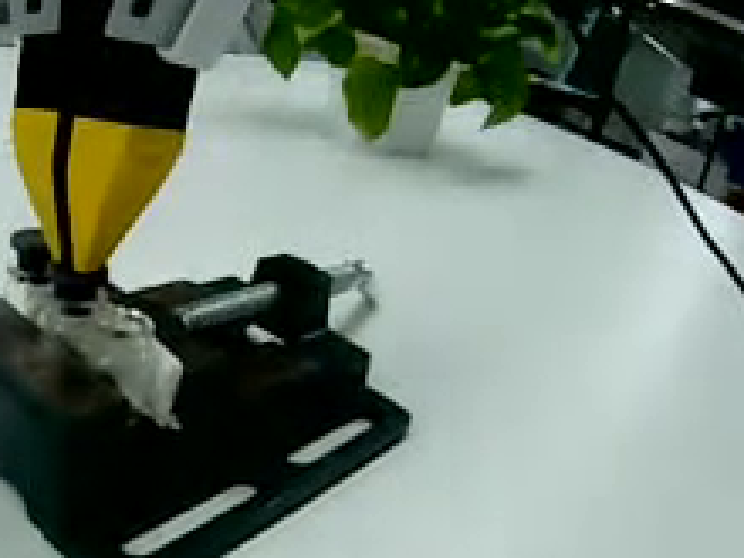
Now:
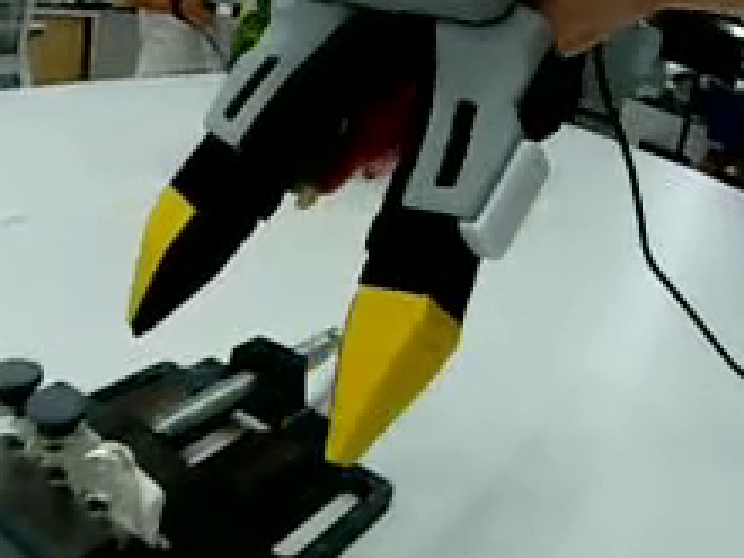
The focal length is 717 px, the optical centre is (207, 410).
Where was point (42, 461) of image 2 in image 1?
[56, 327]
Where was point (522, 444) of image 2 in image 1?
[539, 401]
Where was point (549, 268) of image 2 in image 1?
[569, 258]
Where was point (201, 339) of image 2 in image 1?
[221, 270]
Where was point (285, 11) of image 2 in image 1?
moved
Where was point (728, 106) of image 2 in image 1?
out of view
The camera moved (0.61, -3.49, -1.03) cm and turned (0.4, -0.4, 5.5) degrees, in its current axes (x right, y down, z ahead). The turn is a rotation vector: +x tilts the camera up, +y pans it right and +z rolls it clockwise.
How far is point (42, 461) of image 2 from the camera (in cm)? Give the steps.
In image 1: (56, 327)
Lens distortion: small
Corrected for the turn = (56, 327) rotated by (-0.4, 0.4, -5.5) degrees = (54, 347)
Parallax in y = 347 - 461 = -114 px
Pixels from centre = 347 - 410 = -63 px
Depth = (focal length * move down - pixels from centre * move ahead) / parallax = (717 * (-3.49) - (-63) * (-1.03)) / (-114) = (-2502.33 - 64.89) / (-114) = -2567.22 / (-114) = 22.5 cm
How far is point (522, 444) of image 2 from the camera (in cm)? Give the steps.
In image 1: (539, 401)
Lens distortion: too large to triangulate
Depth by eye ≈ 33.4 cm
